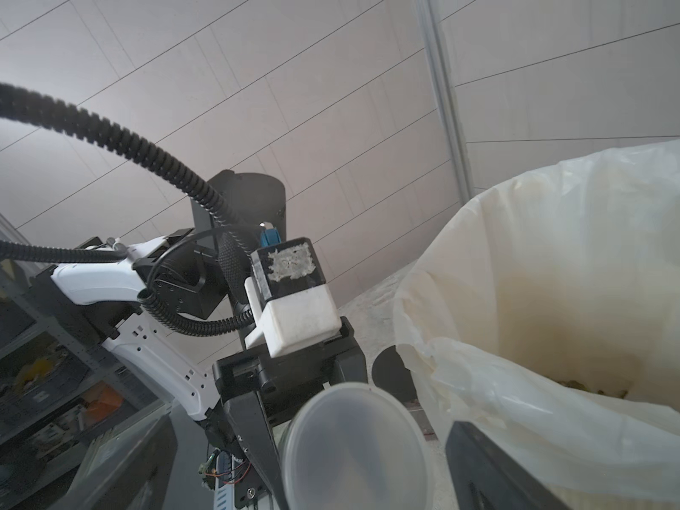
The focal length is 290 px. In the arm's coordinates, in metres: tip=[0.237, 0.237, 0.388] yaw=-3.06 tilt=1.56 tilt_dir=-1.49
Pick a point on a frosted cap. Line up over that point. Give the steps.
Frosted cap: pixel (355, 445)
Going straight down, the gripper lands at: (327, 458)
Offset right in the picture ≈ 0.009 m
Offset up in the picture ≈ 0.005 m
Picture right, in the arm's axes = (cos(yaw), sin(yaw)) = (cos(-3.06), sin(-3.06)) = (-0.997, -0.082)
Picture up, in the arm's axes = (-sin(yaw), cos(yaw)) = (0.082, -0.997)
Move = offset right × picture right + offset up × picture up = 0.009 × (-0.997, -0.082) + 0.005 × (0.082, -0.997) = (-0.009, -0.006) m
New position = tip + move = (0.237, 0.237) + (-0.009, -0.006) = (0.228, 0.231) m
Distance to move = √((-0.009)² + (-0.006)²) = 0.011 m
Lined up to begin with (within 0.02 m)? 0.011 < 0.02, so yes
